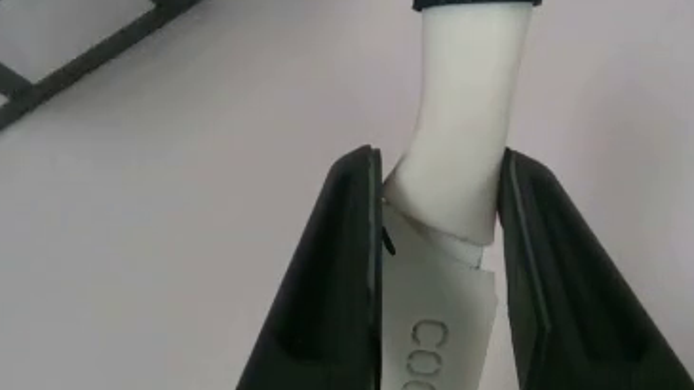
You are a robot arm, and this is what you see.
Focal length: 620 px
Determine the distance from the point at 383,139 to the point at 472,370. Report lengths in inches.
~6.5 in
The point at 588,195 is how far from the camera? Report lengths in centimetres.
~25.8 cm
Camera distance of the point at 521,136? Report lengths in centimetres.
~27.2 cm
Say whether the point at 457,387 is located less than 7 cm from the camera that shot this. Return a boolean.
false
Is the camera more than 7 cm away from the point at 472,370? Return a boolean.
true
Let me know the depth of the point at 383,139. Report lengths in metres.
~0.279 m
